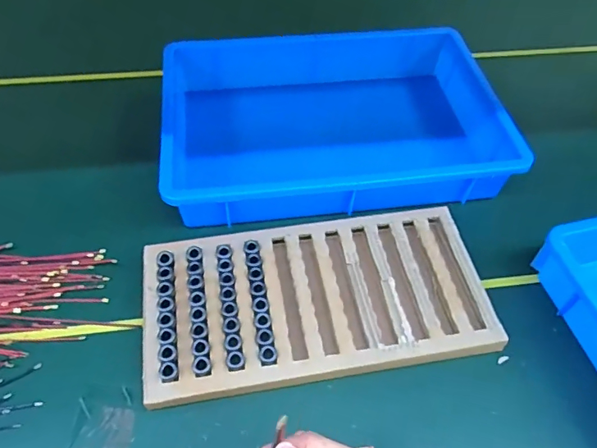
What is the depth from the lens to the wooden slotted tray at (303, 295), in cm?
50.2
